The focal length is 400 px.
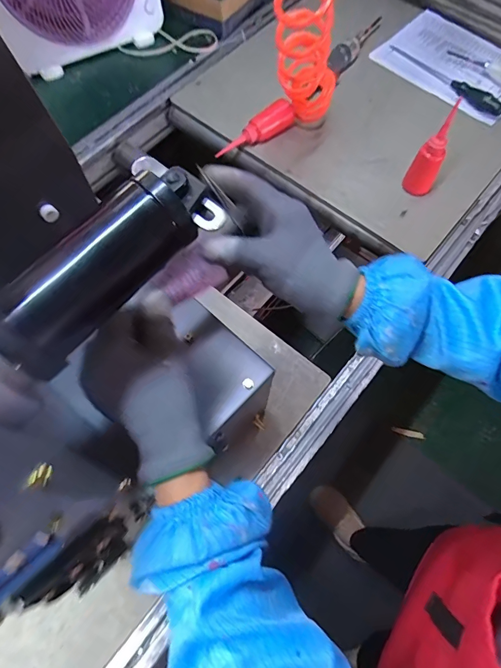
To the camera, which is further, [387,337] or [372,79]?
[372,79]

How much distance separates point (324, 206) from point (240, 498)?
58.0 centimetres

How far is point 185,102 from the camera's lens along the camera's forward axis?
812 millimetres

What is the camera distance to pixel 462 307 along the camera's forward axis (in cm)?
32.5

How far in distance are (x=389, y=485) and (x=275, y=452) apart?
2.736ft

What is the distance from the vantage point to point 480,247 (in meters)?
1.766

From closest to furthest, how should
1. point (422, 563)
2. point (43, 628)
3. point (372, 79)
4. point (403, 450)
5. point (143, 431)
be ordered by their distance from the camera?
point (143, 431) < point (43, 628) < point (422, 563) < point (372, 79) < point (403, 450)

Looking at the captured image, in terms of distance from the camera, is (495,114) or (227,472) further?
(495,114)

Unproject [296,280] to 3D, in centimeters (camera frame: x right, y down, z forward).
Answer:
(3.7, -4.2, 31.3)

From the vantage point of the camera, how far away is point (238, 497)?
28.1 cm

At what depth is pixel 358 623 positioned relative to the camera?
41.18 inches

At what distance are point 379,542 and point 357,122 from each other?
3.325 feet

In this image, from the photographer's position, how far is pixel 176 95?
0.819 meters

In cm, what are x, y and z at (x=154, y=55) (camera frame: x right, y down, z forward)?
(-21.4, -62.0, 88.0)

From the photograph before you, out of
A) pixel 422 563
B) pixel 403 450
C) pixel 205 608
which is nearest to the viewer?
pixel 205 608

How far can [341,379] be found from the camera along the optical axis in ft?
1.930

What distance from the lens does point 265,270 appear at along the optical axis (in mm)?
316

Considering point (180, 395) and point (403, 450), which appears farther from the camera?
point (403, 450)

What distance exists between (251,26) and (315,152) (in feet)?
1.269

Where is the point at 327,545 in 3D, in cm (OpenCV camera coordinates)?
(21.9, 60.3, 112.7)

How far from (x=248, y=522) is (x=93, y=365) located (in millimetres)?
153

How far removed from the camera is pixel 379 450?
4.180ft

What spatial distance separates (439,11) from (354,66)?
308 millimetres
